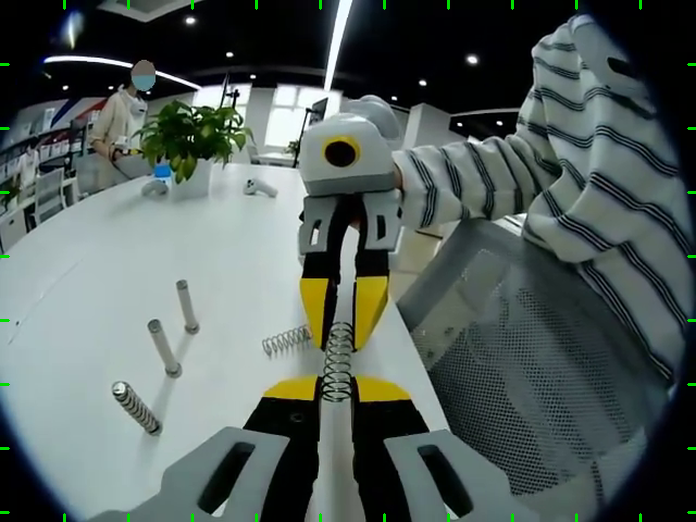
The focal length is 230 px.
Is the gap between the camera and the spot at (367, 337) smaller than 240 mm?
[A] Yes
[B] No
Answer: [A]
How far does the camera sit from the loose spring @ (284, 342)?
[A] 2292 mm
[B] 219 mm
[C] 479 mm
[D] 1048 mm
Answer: [B]
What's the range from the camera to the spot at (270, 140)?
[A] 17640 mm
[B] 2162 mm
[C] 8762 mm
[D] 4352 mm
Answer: [D]
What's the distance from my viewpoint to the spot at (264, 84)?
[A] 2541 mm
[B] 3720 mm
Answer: [B]
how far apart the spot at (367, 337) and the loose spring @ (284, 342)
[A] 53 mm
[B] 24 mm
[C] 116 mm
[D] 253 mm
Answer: [C]
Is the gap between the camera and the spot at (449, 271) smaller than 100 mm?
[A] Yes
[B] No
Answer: [B]
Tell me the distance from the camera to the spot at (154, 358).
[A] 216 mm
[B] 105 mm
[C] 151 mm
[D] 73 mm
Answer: [C]
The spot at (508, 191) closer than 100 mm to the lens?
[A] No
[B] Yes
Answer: [A]
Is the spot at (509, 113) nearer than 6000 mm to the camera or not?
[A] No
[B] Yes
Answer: [B]
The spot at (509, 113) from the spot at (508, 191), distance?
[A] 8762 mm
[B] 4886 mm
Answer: [B]
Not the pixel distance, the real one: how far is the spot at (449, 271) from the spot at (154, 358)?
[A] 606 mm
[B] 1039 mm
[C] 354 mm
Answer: [C]
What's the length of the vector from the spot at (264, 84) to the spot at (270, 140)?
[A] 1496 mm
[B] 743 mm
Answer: [A]
